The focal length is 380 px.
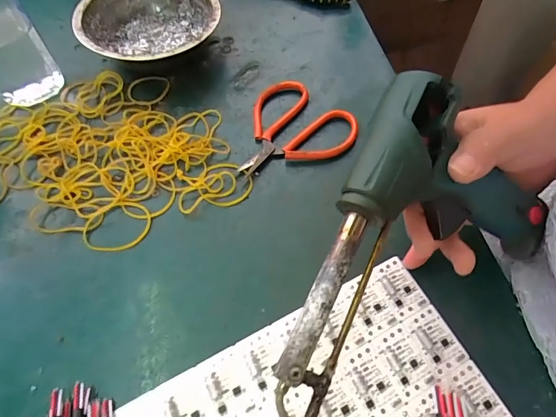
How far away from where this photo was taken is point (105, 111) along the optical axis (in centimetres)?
34.9

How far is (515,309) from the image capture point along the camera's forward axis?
0.833ft

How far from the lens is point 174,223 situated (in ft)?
0.967

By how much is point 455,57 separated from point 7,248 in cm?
96.6

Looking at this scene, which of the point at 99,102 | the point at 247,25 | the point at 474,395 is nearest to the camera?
the point at 474,395

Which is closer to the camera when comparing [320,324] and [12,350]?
[320,324]

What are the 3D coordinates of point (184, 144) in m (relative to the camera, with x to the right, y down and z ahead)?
(-0.076, -0.054, 0.324)

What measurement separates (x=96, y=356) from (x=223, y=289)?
0.275ft

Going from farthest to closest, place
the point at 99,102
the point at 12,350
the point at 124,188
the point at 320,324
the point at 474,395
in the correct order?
the point at 99,102
the point at 124,188
the point at 12,350
the point at 474,395
the point at 320,324

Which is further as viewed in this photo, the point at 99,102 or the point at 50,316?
the point at 99,102

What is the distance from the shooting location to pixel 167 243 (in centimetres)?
28.7

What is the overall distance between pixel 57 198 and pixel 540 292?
350 millimetres

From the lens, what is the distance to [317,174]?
1.029ft

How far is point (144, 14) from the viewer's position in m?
0.393

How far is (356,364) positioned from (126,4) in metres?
0.389

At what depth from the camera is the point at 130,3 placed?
387 mm

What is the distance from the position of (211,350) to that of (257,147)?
16.5 centimetres

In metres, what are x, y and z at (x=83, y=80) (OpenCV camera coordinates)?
(-0.178, -0.120, 0.368)

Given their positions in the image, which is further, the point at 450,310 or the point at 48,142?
the point at 48,142

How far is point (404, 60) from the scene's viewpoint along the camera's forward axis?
33.91 inches

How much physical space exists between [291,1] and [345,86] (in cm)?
13.7

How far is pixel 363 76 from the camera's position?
369 mm

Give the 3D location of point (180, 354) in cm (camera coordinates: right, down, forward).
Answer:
(-5.9, 9.0, 24.9)
